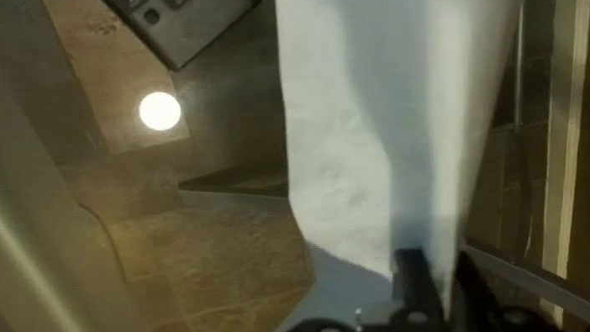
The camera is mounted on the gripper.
<question>Is the camera more than 10 in away from the napkin at x=334, y=116?</question>
<answer>No.</answer>
<question>Along the viewing direction, how far away is the point at x=401, y=144? Give it in inches.</question>
<answer>6.4</answer>
<question>Between the point at x=159, y=192 and the napkin at x=334, y=116, what's the distance? Give it in inches.</question>
<answer>7.7</answer>
<question>need distance the point at x=219, y=2 to the point at x=145, y=10
Give it in inches.</question>
<answer>1.1</answer>
<question>At what distance from the camera does the point at x=219, y=2 appear? Give it in inches.</question>
<answer>9.7</answer>
<question>Is the camera closer to the point at x=145, y=10 than to the point at x=159, y=192?</question>
<answer>Yes.</answer>
<question>The point at x=246, y=61 is less than 10 in from camera, true?</question>
<answer>No.</answer>
<question>From where this photo was taken, how far away is the point at x=60, y=125? Give it in inches.</question>
<answer>12.5</answer>
